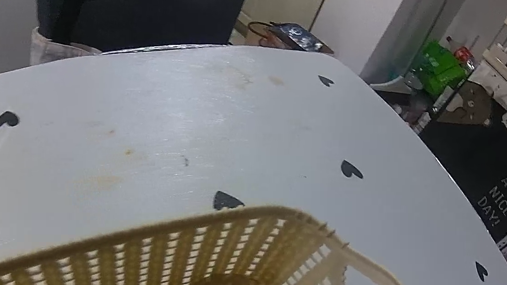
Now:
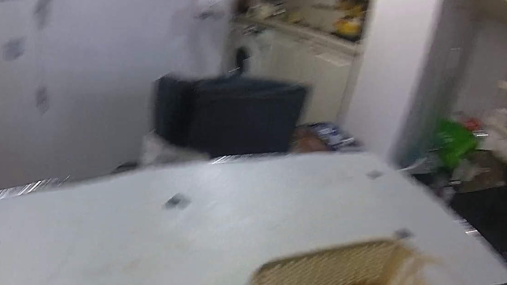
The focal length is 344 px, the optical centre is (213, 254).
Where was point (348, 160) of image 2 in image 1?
[289, 59]
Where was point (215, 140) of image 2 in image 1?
[113, 33]
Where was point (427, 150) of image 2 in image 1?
[405, 69]
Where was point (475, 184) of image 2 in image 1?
[456, 116]
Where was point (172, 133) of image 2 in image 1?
[56, 26]
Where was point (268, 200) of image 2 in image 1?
[137, 109]
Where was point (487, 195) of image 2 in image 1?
[470, 132]
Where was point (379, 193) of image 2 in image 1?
[325, 106]
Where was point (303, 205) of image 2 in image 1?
[192, 117]
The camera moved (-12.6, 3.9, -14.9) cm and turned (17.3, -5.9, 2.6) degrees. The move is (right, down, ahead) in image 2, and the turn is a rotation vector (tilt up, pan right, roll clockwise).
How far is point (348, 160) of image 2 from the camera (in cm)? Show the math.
Same point in image 1: (289, 59)
Lens distortion: too large to triangulate
Estimated depth ~ 66.2 cm
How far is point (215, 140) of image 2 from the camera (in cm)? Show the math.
Same point in image 1: (113, 33)
Lens distortion: too large to triangulate
Estimated depth ~ 71.1 cm
